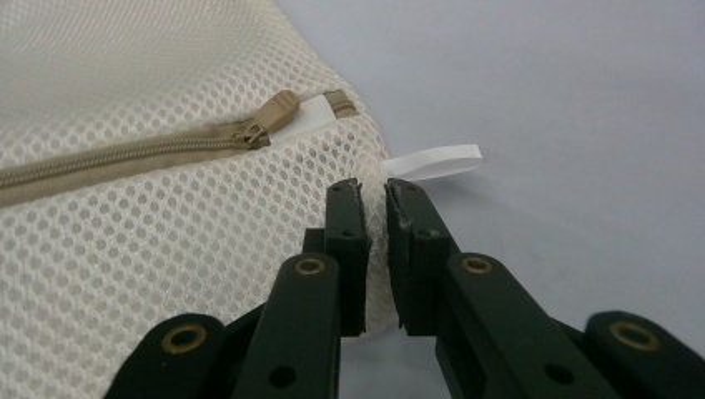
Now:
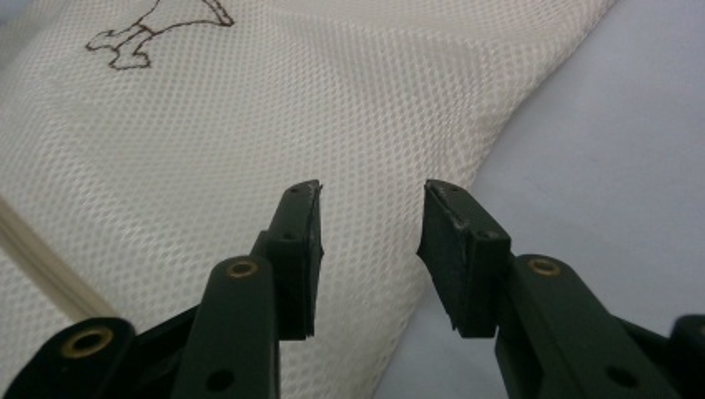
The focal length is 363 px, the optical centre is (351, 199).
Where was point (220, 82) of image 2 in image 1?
out of view
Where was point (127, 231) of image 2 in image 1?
out of view
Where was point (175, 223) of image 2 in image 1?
out of view
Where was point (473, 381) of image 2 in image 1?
hidden
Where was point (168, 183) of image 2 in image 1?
out of view
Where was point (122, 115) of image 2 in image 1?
out of view
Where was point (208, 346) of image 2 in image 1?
on the gripper
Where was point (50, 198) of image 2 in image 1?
out of view
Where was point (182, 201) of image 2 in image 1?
out of view
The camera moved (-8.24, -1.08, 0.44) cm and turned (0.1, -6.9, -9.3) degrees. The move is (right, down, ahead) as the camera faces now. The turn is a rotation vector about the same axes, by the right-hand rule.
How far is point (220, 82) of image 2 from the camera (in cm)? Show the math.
Match in image 1: out of view, so can't triangulate
Depth ~ 19.4 cm
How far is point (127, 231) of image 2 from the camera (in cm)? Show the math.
Match in image 1: out of view, so can't triangulate
Depth ~ 14.0 cm
